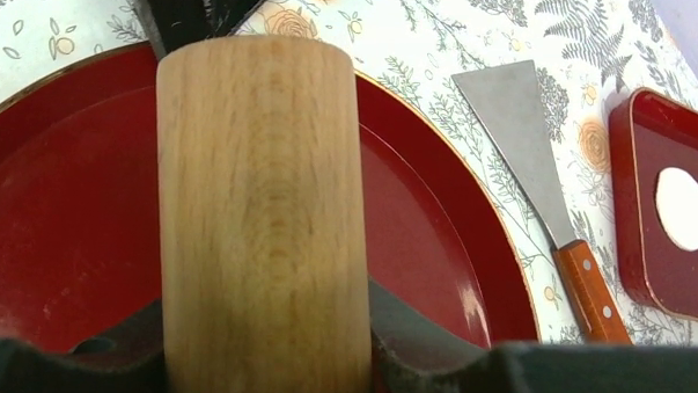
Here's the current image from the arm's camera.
Q1. The smooth wooden rolling pin vs. the dough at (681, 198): which is closer to the gripper fingertips?
A1. the smooth wooden rolling pin

Q2. Which 3D move takes the red plate at (9, 250) to the dough at (681, 198), stated as camera left/right, up/down and forward/back distances?
A2. 41.7cm right, 1.7cm up, 19.9cm forward

